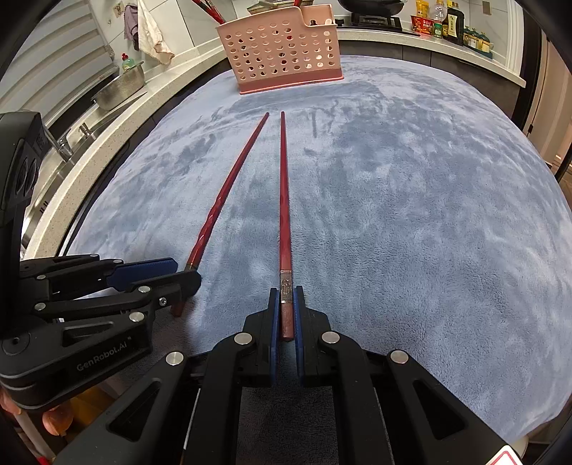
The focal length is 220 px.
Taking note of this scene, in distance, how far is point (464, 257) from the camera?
11.0 cm

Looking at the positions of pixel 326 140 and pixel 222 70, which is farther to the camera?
pixel 222 70

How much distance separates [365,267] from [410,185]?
3.13 inches

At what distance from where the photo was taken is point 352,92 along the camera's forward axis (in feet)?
0.80

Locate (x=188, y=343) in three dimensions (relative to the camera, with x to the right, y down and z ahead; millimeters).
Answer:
(-63, 66, 120)

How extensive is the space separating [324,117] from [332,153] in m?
0.07

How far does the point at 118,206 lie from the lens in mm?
218

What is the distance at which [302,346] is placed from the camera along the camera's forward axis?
0.07 meters

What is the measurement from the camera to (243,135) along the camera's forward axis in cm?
22.9

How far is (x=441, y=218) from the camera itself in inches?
5.03

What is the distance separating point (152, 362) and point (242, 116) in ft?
0.95

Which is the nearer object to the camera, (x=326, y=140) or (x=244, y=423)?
(x=244, y=423)

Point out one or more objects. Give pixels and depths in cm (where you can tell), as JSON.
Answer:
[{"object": "metal colander", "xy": [119, 89]}, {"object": "sink tap", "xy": [64, 146]}, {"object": "pink basket", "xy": [286, 49], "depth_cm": 25.1}]

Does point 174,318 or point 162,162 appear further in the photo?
point 162,162

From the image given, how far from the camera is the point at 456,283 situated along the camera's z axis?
4.08 inches

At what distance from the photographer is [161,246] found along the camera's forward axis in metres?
0.17

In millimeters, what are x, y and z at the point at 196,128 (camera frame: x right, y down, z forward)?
(-132, -161, 272)

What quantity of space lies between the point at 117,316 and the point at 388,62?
23.51 inches
